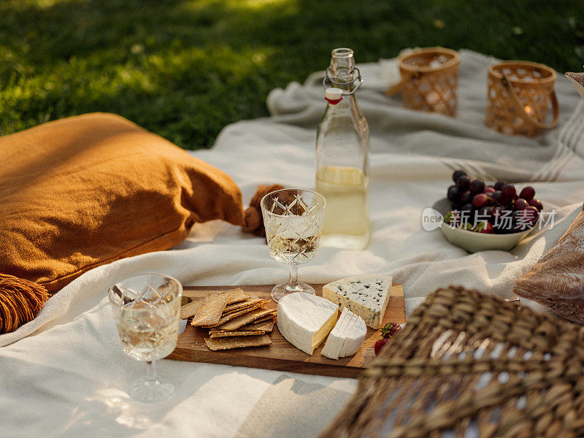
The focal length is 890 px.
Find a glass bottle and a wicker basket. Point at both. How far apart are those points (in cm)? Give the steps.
Glass bottle: at (344, 158), depth ≈ 136.5 cm
Wicker basket: at (520, 98), depth ≈ 172.7 cm
Offset across the image ≈ 38.9 cm
Depth offset = 172.7 - 136.5 = 36.2 cm
Distance = √(offset across the image² + depth offset²) = √(38.9² + 36.2²) = 53.1 cm
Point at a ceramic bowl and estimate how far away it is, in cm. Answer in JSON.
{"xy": [477, 238], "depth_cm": 133.6}
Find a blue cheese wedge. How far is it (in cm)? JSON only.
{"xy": [361, 296], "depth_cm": 119.3}
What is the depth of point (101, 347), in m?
1.166
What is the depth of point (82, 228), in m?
1.264
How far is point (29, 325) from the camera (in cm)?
118.9
